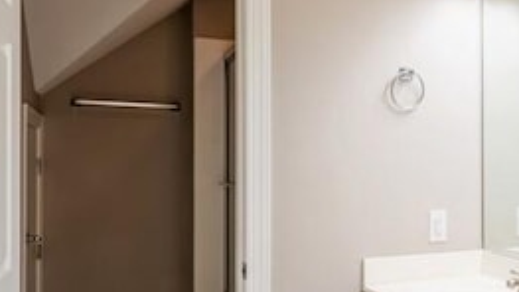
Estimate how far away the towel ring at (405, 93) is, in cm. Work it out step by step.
Opposite edges: (405, 66), (405, 114)
Actual size ≈ 18.9 cm
Apparent size = 114 - 66 = 48 px
Focal length ≈ 540 px
Distance = focal length · actual size / apparent size = 540 · 18.9 / 48 = 212.6 cm
